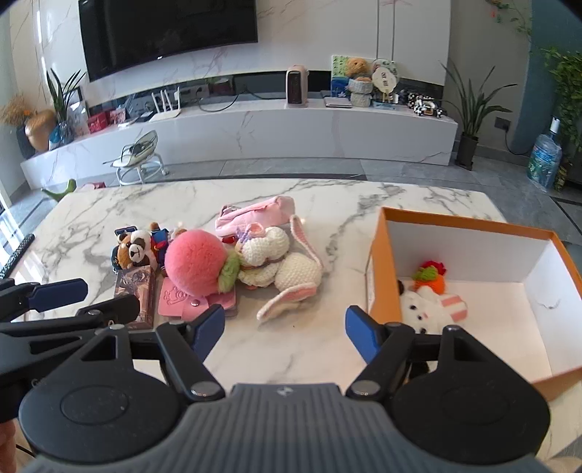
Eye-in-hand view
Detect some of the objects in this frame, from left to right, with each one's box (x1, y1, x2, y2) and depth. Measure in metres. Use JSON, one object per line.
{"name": "brown book", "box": [115, 265, 156, 329], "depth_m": 0.330}
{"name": "brown plush dog", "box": [117, 223, 159, 271], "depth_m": 0.342}
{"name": "pink wallet", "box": [158, 277, 236, 322], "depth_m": 0.320}
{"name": "pink plush ball", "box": [165, 230, 227, 297], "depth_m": 0.289}
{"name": "pink pouch", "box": [215, 196, 295, 238], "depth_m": 0.354}
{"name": "white crochet bunny", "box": [237, 215, 323, 321], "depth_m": 0.320}
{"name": "brown plush dog", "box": [345, 57, 370, 78], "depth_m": 1.287}
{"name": "white plush toy", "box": [400, 286, 467, 334], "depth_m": 0.240}
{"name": "orange plush toy", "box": [412, 261, 446, 295], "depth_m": 0.300}

